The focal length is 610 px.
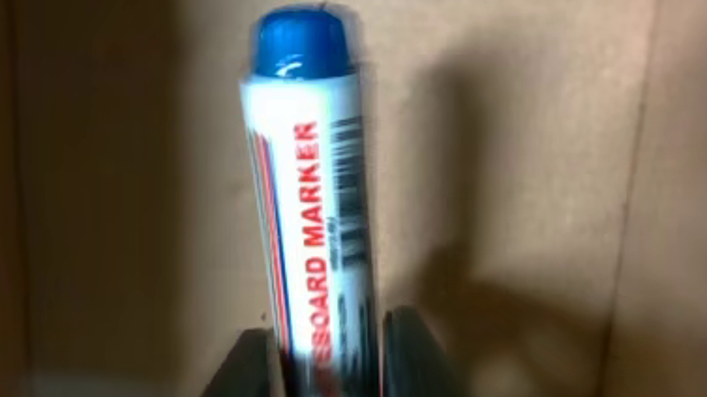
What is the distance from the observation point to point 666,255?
10.7 cm

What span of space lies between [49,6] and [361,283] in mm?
89

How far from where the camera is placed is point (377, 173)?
0.409 ft

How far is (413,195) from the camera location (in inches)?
4.94

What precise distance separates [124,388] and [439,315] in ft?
0.247

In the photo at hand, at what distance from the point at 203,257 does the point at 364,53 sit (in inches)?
2.21

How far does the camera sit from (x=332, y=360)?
3.26 inches

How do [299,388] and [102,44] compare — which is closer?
[299,388]

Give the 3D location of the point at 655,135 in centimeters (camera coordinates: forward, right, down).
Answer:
(11.1, 5.4, -1.1)

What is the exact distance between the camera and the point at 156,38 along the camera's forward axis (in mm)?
120

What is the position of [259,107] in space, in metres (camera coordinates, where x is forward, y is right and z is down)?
(0.073, -0.012, -0.011)

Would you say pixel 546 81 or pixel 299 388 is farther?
pixel 546 81

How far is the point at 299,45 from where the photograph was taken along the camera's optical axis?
0.232 feet

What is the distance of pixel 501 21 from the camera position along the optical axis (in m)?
0.114

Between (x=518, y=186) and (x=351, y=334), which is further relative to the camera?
(x=518, y=186)

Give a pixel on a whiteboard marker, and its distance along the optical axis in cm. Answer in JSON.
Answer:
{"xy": [312, 220], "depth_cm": 7.6}

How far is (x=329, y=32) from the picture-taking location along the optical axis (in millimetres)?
72
